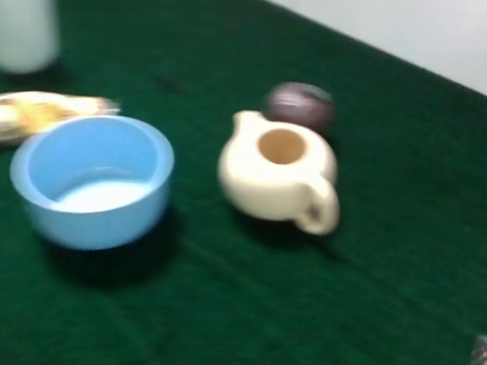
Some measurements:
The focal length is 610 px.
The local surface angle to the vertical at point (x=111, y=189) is 87 degrees.
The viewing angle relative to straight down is 48 degrees.
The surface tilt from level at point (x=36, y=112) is 44 degrees.
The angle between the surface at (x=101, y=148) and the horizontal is 77 degrees.
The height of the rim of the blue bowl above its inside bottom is 2 inches.
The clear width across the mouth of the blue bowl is 4 inches.
